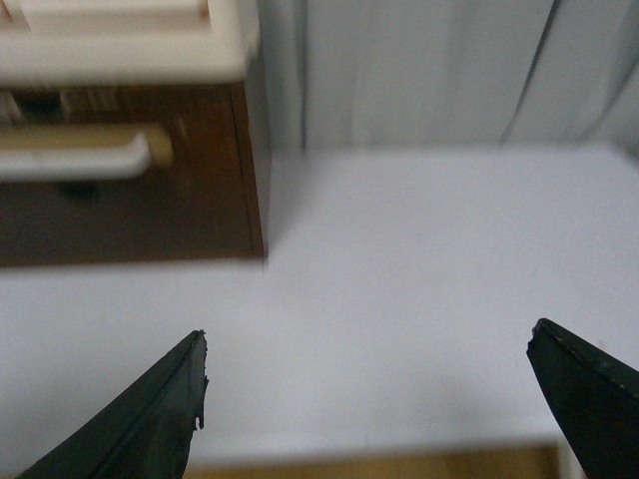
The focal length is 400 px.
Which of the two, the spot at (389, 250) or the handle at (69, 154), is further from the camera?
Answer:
the spot at (389, 250)
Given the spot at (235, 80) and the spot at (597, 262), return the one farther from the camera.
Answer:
the spot at (597, 262)
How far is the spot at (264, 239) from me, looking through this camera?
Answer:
around 46.1cm
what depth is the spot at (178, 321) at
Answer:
around 41.7cm
